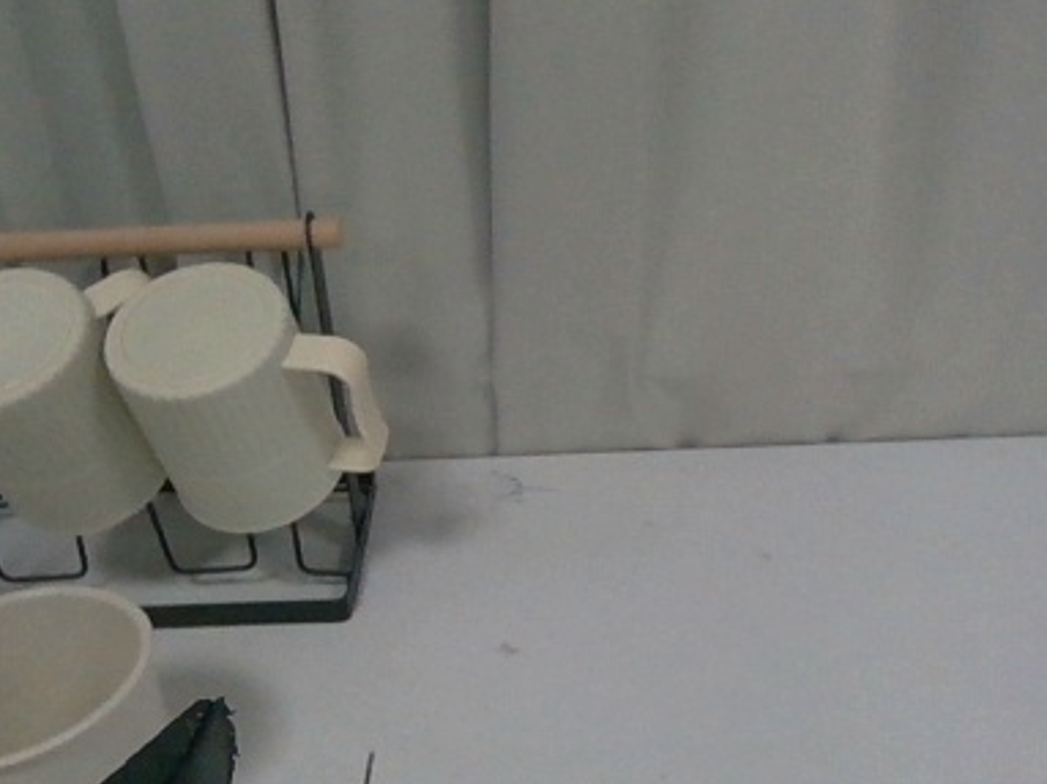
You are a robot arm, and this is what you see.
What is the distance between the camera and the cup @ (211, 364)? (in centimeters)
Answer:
42.6 cm
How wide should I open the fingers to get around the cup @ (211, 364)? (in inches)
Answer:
3.4 in
